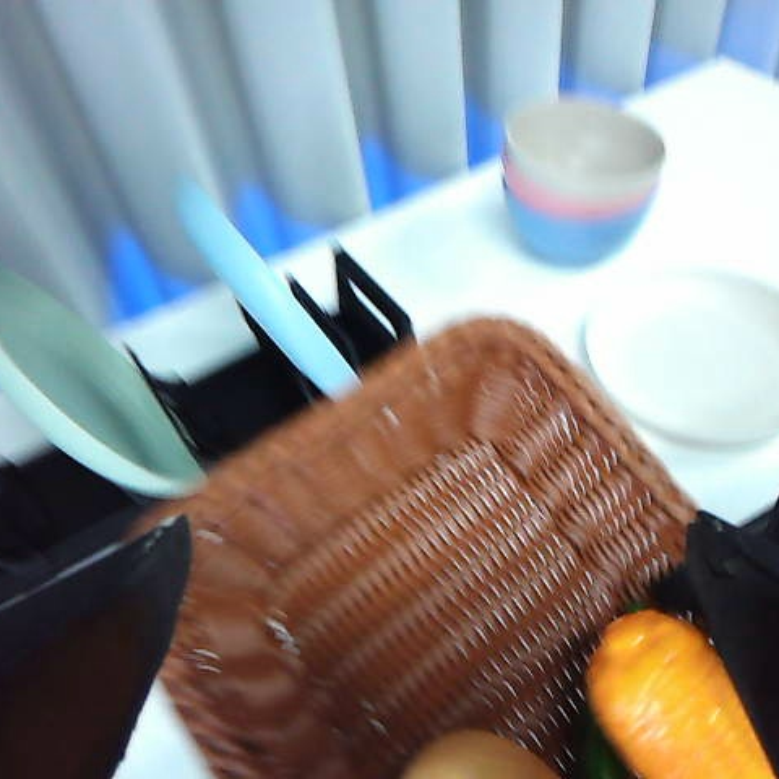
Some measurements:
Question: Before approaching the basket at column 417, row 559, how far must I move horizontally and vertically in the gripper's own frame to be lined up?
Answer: left 14 millimeters / down 158 millimeters

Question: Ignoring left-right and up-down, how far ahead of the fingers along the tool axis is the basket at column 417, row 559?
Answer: 234 millimeters

